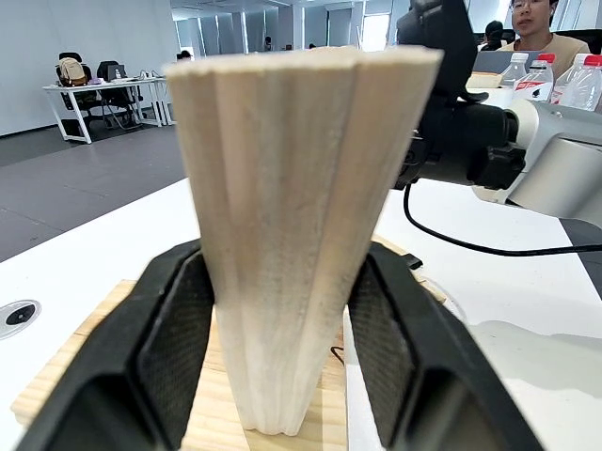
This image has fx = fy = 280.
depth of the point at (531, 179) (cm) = 18.1
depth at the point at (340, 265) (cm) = 7.1
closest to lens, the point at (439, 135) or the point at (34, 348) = point at (439, 135)
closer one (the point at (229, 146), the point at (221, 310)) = point at (229, 146)
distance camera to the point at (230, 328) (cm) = 9.2
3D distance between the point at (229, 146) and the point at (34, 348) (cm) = 34.7
